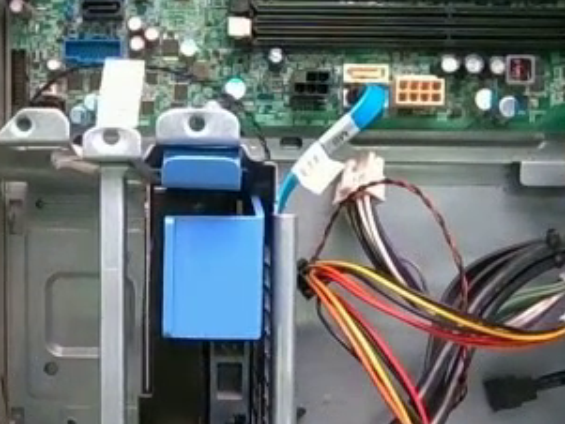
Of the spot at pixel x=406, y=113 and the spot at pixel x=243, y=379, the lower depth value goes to the spot at pixel x=243, y=379.
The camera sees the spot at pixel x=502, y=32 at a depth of 29.6 cm.
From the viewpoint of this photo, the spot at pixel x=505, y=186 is 31.5 cm away.
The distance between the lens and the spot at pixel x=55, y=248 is 30.0 cm.
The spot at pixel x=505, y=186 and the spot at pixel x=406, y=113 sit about 5.3 cm from each other.
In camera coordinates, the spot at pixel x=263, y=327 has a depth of 16.1 cm.
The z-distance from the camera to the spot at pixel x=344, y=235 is 30.6 cm.
